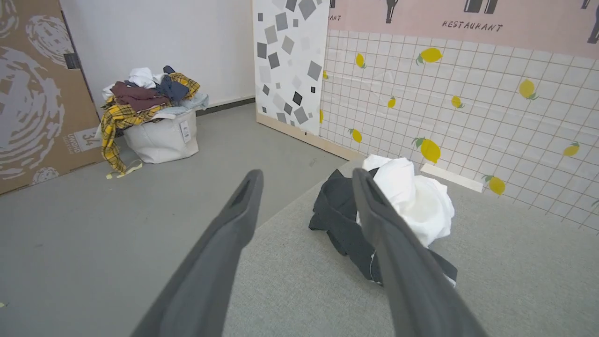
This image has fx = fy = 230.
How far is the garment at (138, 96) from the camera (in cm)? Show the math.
Physical span ≈ 10.5 cm
Opposite edges: (136, 111), (141, 87)
Span in the image = sqrt((141 - 136)^2 + (111 - 87)^2) = 25 px
Distance = focal length * physical span / span in the image = 230 * 10.5 / 25 = 96.6 cm
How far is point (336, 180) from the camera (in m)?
0.34
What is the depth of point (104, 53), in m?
1.20
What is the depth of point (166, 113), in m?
1.07
